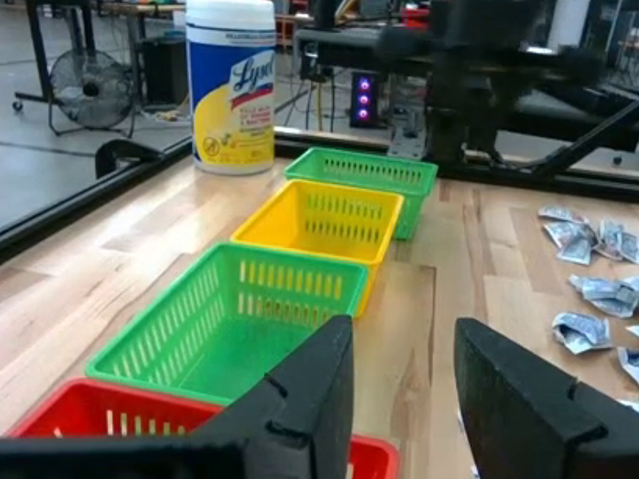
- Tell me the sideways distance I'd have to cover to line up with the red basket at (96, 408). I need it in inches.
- left 5.3 in
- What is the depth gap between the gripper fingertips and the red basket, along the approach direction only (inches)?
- 3.8 in
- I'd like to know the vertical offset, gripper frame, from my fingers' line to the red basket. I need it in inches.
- down 3.6 in
